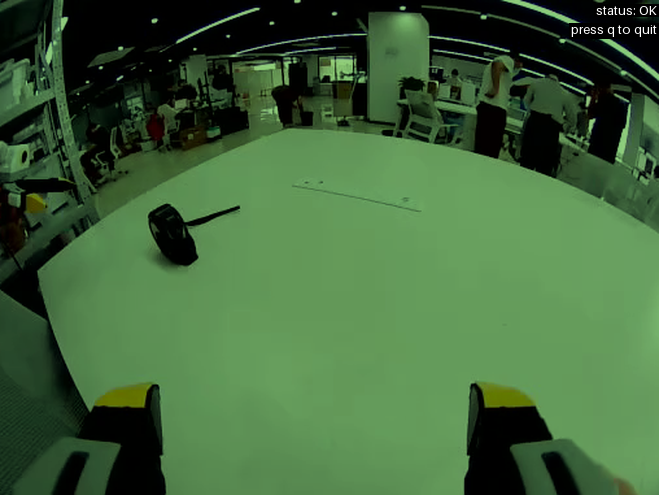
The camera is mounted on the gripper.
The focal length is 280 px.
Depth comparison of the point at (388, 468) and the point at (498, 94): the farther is the point at (498, 94).
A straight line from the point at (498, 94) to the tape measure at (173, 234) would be 108 inches long.
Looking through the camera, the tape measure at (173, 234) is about 15 inches away.
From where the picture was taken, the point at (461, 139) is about 104 inches away.
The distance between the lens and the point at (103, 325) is 11 inches.
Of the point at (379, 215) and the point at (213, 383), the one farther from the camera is the point at (379, 215).
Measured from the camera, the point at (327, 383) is 10 inches away.
